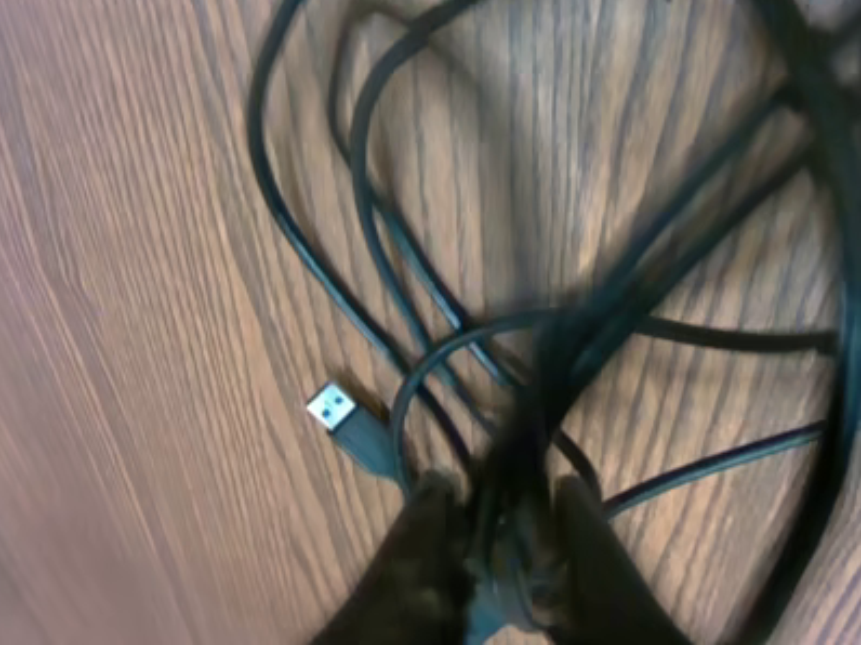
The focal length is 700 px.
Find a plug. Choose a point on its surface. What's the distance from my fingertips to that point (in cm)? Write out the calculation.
Where the fingertips would meet: pixel (524, 510), depth ≈ 9.5 cm
Plug: pixel (355, 427), depth ≈ 24.5 cm
Forward = object depth − fingertip depth = 24.5 − 9.5 = 15.0 cm
Right of the fingertips ≈ -5.9 cm
Down from the fingertips ≈ 2.6 cm
Straight-line distance = √(forward² + right² + down²) = √(15.0² + (-5.9)² + 2.6²) = 16.3 cm
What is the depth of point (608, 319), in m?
0.194
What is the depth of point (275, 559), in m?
0.325
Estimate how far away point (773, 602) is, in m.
0.223
